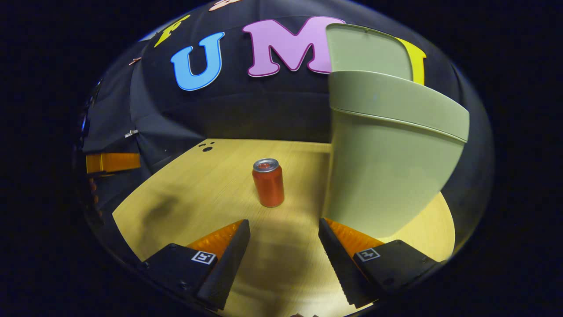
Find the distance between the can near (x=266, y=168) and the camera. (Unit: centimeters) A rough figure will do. Looking through the camera, the can near (x=266, y=168) is about 29 cm away.
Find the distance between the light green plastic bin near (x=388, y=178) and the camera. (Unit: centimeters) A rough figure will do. Looking through the camera, the light green plastic bin near (x=388, y=178) is about 12 cm away.
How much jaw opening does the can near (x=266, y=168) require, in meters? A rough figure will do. From the image, the width of the can near (x=266, y=168) is estimated at 0.06 m.
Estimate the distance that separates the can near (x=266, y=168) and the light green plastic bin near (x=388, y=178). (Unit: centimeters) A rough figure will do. The distance from the can near (x=266, y=168) to the light green plastic bin near (x=388, y=178) is 22 cm.
